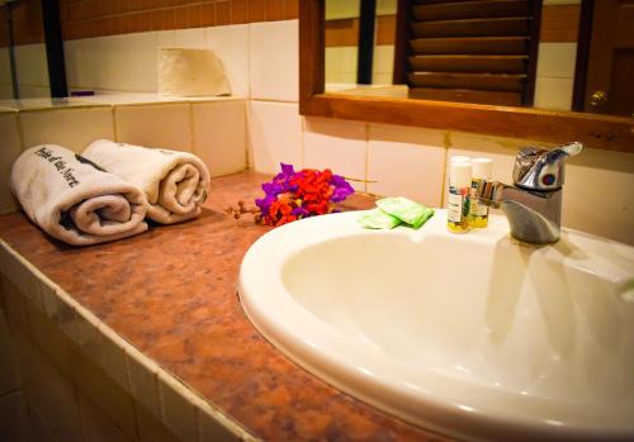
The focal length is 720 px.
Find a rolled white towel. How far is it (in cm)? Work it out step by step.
Pixel: (76, 196)
Edge pixels: (12, 167), (146, 229)
Span in the image = √((146 − 12)² + (229 − 167)²) = 148 px
Real span ≈ 17.0 cm
Distance from the camera = focal length × real span ÷ span in the image = 720 × 17.0 ÷ 148 = 82.7 cm
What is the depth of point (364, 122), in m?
0.984
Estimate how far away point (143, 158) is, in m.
0.902
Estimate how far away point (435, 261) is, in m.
0.795
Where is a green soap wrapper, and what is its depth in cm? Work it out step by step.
Pixel: (406, 210)
Edge pixels: (377, 202), (430, 217)
Span in the image = √((430 − 377)² + (217 − 202)²) = 55 px
Real span ≈ 6.3 cm
Distance from the camera = focal length × real span ÷ span in the image = 720 × 6.3 ÷ 55 = 82.5 cm
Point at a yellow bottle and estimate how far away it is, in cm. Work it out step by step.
Pixel: (458, 196)
Edge pixels: (457, 232), (460, 161)
Span in the image = √((460 − 457)² + (232 − 161)²) = 71 px
Real span ≈ 7.7 cm
Distance from the camera = focal length × real span ÷ span in the image = 720 × 7.7 ÷ 71 = 78.1 cm
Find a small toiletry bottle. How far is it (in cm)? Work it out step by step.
Pixel: (473, 202)
Edge pixels: (477, 226), (481, 158)
Span in the image = √((481 − 477)² + (226 − 158)²) = 68 px
Real span ≈ 7.4 cm
Distance from the camera = focal length × real span ÷ span in the image = 720 × 7.4 ÷ 68 = 78.4 cm
